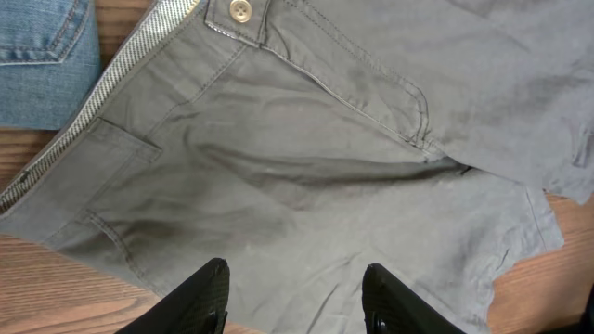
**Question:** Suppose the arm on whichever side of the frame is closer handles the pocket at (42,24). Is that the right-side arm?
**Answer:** No

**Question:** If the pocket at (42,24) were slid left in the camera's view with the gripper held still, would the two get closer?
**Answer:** No

